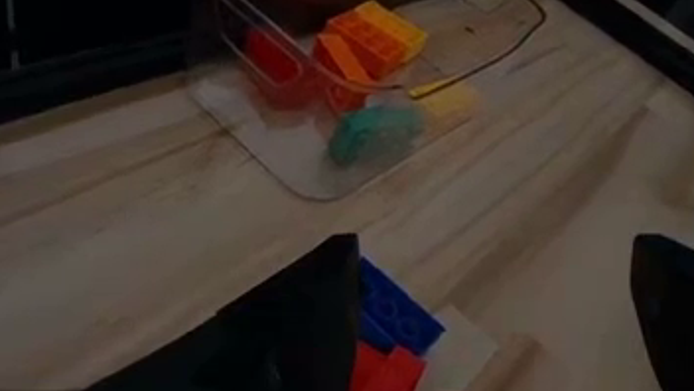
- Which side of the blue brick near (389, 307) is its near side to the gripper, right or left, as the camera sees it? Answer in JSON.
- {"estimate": "right"}
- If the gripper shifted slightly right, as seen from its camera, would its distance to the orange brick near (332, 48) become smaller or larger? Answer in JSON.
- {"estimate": "larger"}
